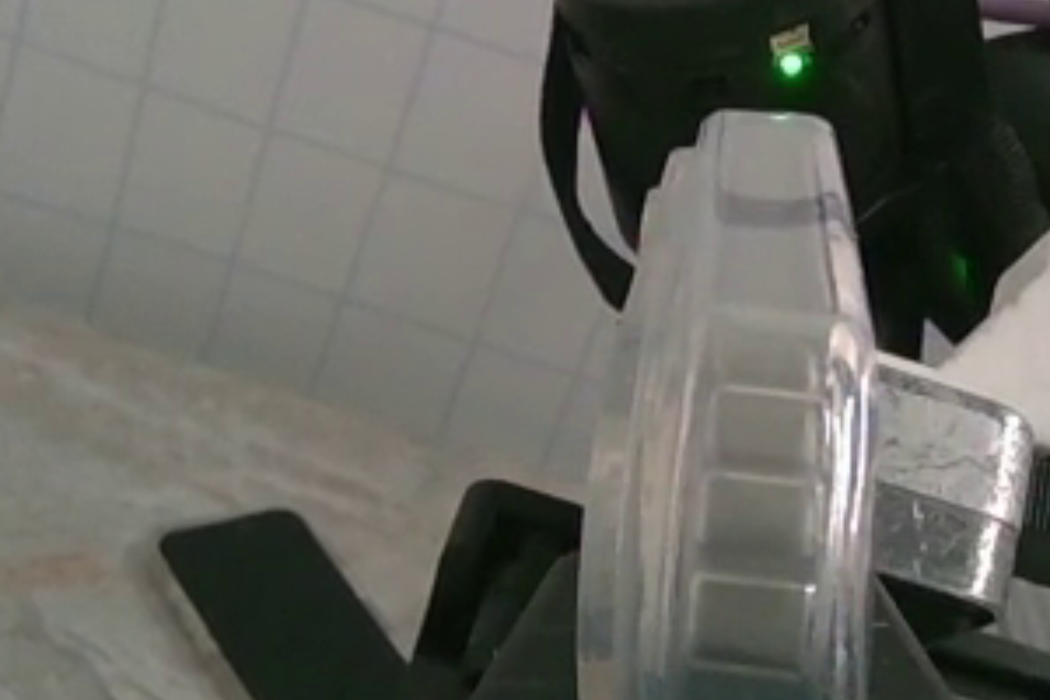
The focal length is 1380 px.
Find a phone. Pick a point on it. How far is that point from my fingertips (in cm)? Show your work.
Where the fingertips would meet: pixel (704, 629), depth ≈ 9.6 cm
Phone: pixel (320, 684), depth ≈ 54.7 cm
Forward = object depth − fingertip depth = 54.7 − 9.6 = 45.1 cm
Right of the fingertips ≈ -14.8 cm
Down from the fingertips ≈ 17.8 cm
Distance = √(forward² + right² + down²) = √(45.1² + (-14.8)² + 17.8²) = 50.7 cm
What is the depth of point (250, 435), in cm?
69.3
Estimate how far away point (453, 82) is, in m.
0.756
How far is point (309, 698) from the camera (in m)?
0.539
